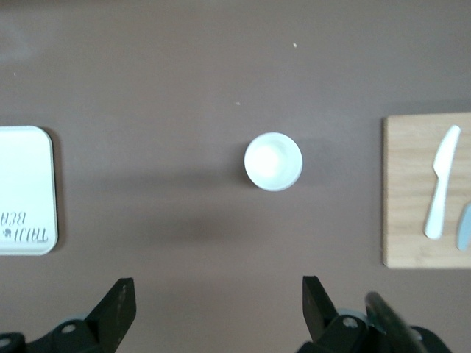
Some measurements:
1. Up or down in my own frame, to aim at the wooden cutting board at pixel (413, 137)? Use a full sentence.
Per the wrist feed, pointing the jaws at the wooden cutting board needs a move up.
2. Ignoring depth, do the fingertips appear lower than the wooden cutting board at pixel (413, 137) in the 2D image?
Yes.
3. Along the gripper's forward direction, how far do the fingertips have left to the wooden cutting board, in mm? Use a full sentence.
Measured along the approach axis, the fingertips are short of the wooden cutting board by 275 mm.
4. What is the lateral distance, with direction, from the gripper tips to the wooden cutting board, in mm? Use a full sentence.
Centering the tool tip on the wooden cutting board calls for a sideways translation of 281 mm to the right.
